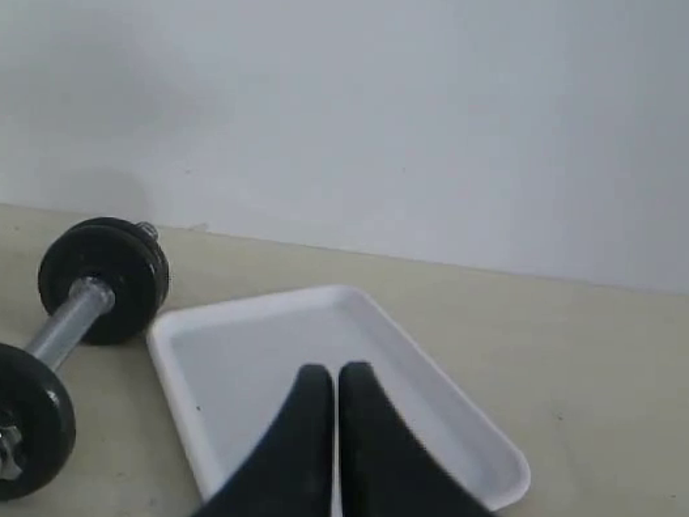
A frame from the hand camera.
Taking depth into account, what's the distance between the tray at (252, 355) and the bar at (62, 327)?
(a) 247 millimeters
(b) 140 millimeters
b
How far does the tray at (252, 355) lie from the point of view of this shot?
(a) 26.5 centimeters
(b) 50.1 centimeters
b
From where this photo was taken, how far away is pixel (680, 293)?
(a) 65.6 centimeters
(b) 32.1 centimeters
a
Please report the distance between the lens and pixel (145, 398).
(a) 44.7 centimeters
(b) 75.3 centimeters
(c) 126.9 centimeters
a
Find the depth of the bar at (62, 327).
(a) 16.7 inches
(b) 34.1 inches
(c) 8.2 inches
a
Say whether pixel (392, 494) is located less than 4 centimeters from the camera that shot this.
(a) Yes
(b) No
b
